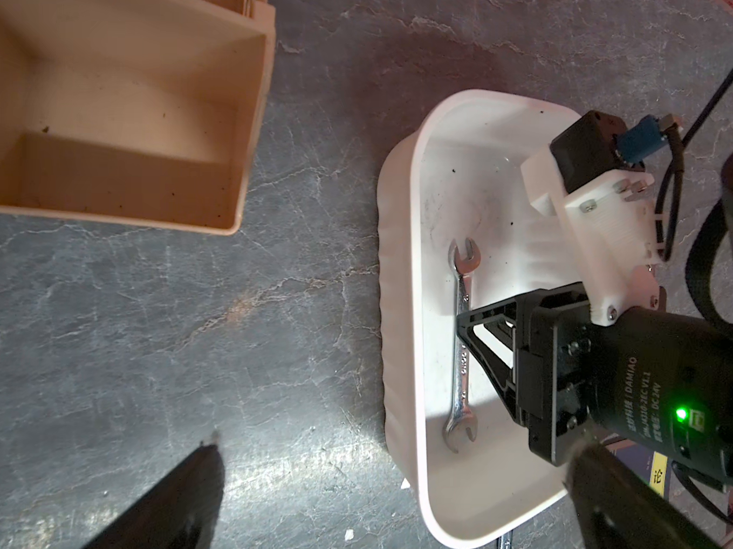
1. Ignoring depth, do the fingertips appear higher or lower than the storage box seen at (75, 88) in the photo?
lower
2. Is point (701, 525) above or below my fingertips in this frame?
below
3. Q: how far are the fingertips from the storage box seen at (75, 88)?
19.5 cm
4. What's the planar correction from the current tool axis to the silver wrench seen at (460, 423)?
right 4.9 cm, down 14.7 cm
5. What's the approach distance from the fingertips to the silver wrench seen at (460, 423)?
13.4 cm
